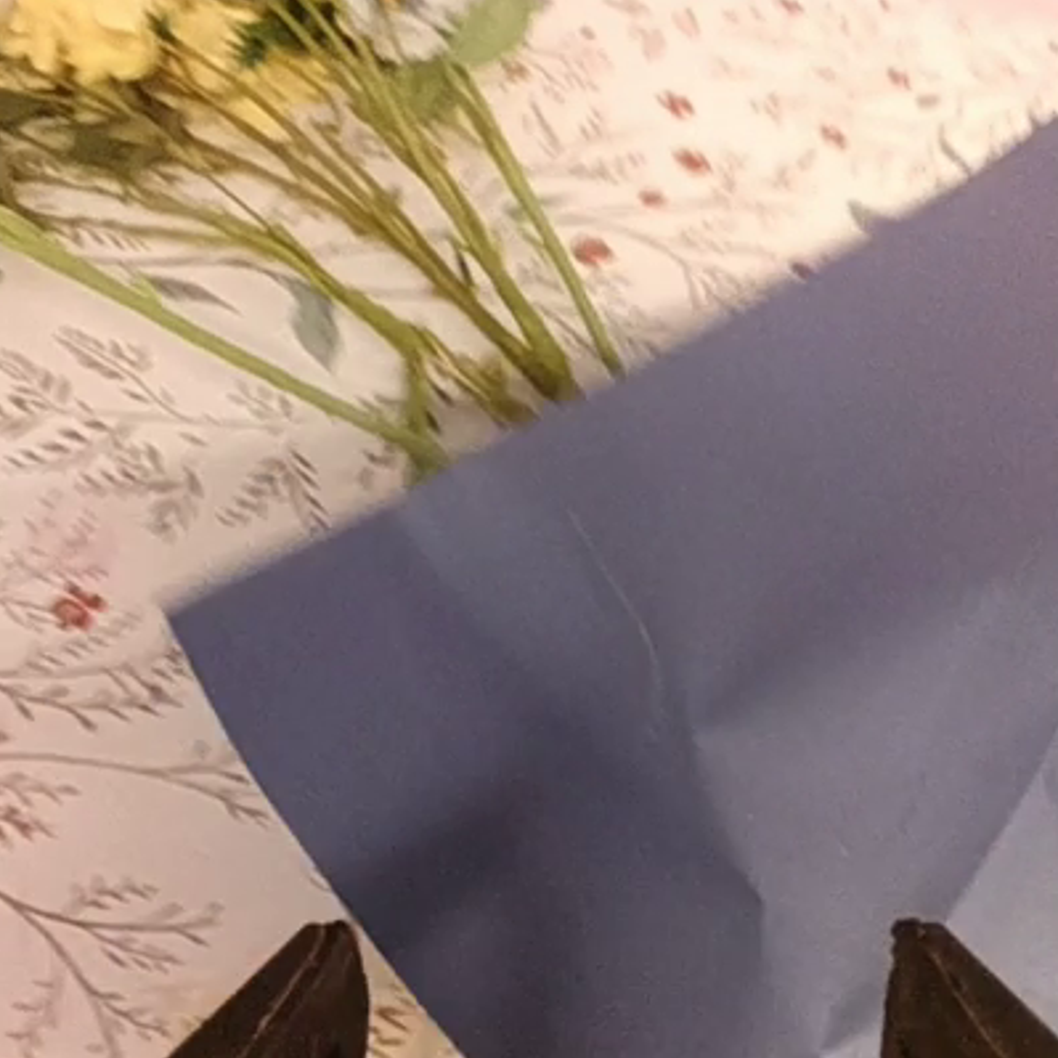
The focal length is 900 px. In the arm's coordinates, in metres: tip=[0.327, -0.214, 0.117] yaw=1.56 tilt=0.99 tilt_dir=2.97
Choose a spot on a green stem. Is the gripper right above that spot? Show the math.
Green stem: at (478, 110)
Going straight down, the gripper lands at: (527, 979)
Offset right in the picture ~ -0.031 m
Offset up in the picture ~ 0.280 m
Picture right, in the arm's axes = (cos(yaw), sin(yaw)) = (cos(1.56), sin(1.56)) = (0.011, 1.000)
Picture up, in the arm's axes = (-sin(yaw), cos(yaw)) = (-1.000, 0.011)
Move = offset right * picture right + offset up * picture up = -0.031 * (0.011, 1.000) + 0.280 * (-1.000, 0.011) = (-0.280, -0.028) m
New position = tip + move = (0.327, -0.214) + (-0.280, -0.028) = (0.047, -0.242) m
Distance to move = sqrt((-0.280)**2 + (-0.028)**2) = 0.281 m
Lined up (within 0.02 m)? 0.281 >= 0.02, so no
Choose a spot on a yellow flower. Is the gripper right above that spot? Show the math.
Yellow flower: at (88, 3)
Going straight down, the gripper lands at: (527, 979)
Offset right in the picture ~ -0.184 m
Offset up in the picture ~ 0.287 m
Picture right, in the arm's axes = (cos(yaw), sin(yaw)) = (cos(1.56), sin(1.56)) = (0.011, 1.000)
Picture up, in the arm's axes = (-sin(yaw), cos(yaw)) = (-1.000, 0.011)
Move = offset right * picture right + offset up * picture up = -0.184 * (0.011, 1.000) + 0.287 * (-1.000, 0.011) = (-0.289, -0.181) m
New position = tip + move = (0.327, -0.214) + (-0.289, -0.181) = (0.038, -0.395) m
Distance to move = sqrt((-0.289)**2 + (-0.181)**2) = 0.341 m
Lined up (within 0.02 m)? 0.341 >= 0.02, so no
